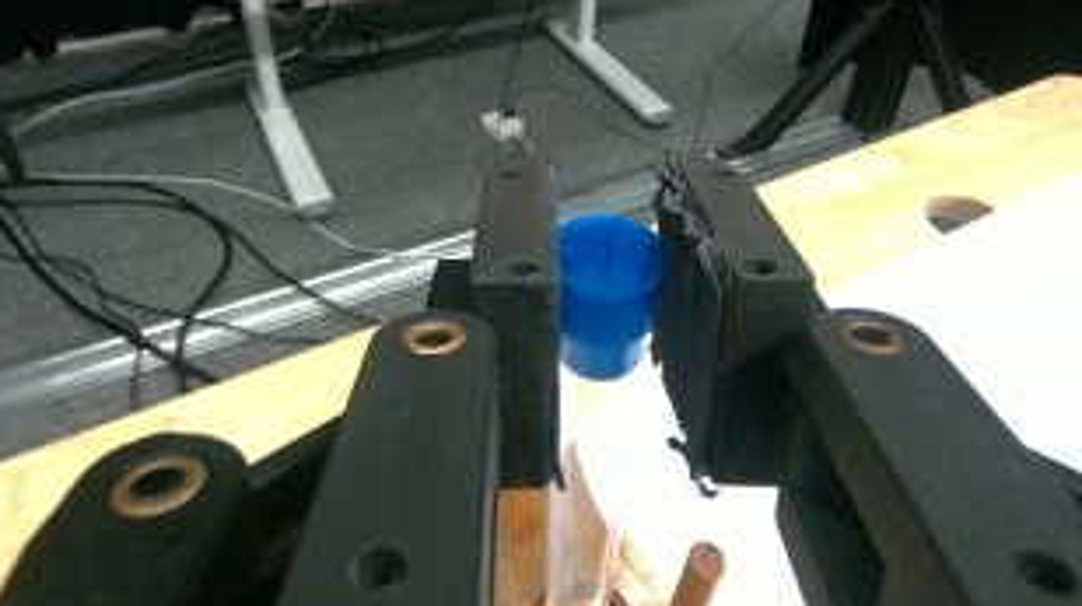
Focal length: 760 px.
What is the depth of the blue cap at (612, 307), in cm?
9.7
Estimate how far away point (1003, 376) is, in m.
0.33
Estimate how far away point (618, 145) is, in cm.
158.3
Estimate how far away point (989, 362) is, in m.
0.34
